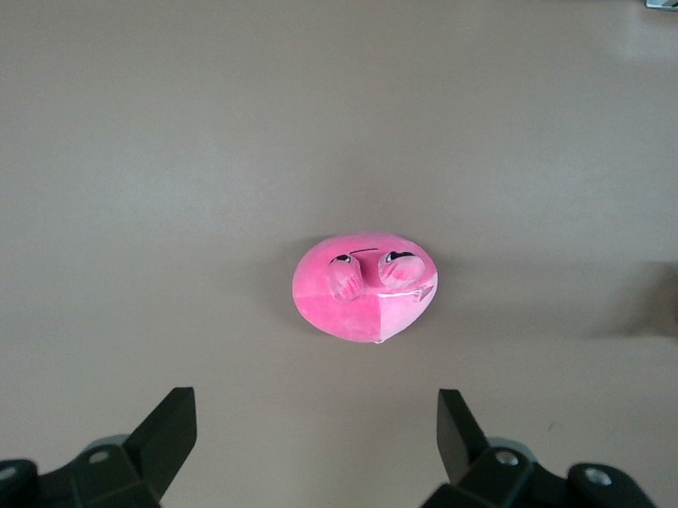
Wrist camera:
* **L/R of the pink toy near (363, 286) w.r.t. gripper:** Right
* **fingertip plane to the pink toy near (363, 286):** 307 mm
